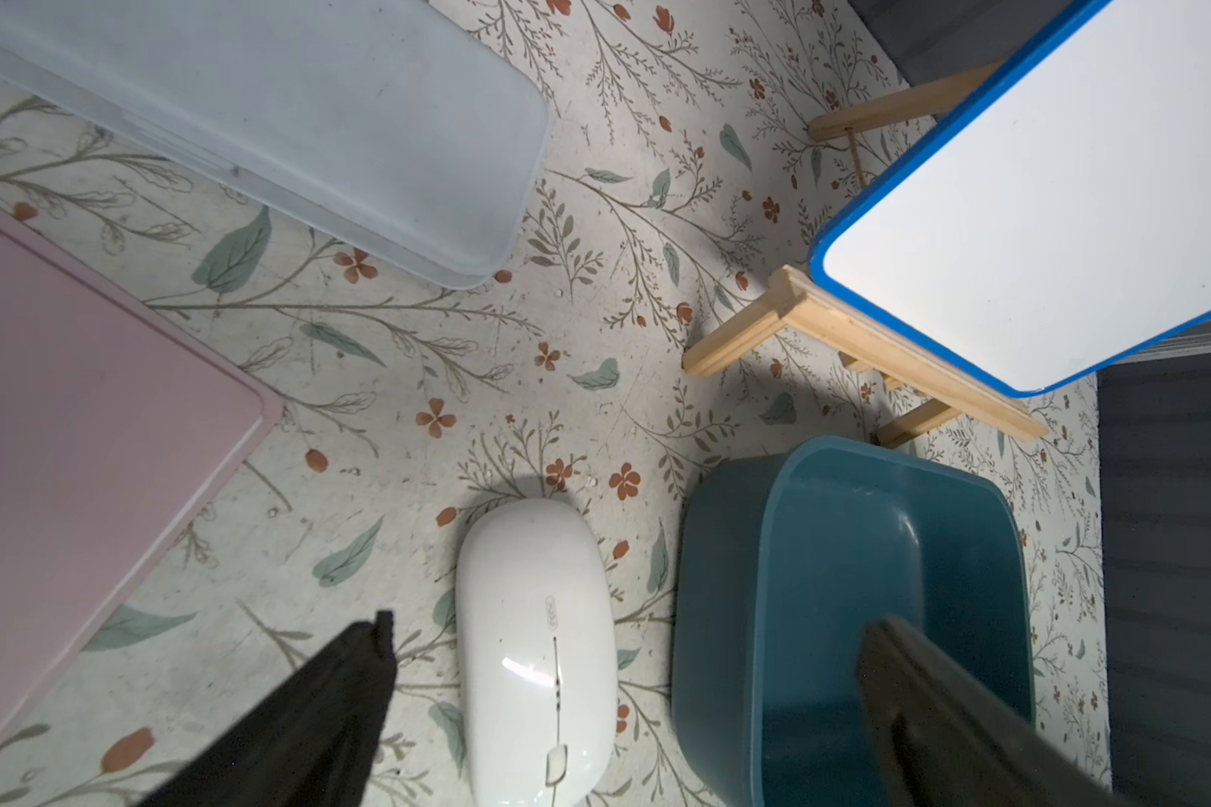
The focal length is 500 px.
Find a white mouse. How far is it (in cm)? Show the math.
Pixel: (533, 593)
Edge pixels: (460, 658), (615, 649)
Apparent span = sqrt((615 - 460)**2 + (658 - 649)**2) = 155 px
Physical span ~ 5.7 cm
Distance = focal length * physical span / apparent span = 500 * 5.7 / 155 = 18.4 cm
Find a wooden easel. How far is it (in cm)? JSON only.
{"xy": [794, 304], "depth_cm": 19.6}
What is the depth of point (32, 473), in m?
0.135
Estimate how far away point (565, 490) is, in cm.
22.3
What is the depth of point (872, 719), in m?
0.093
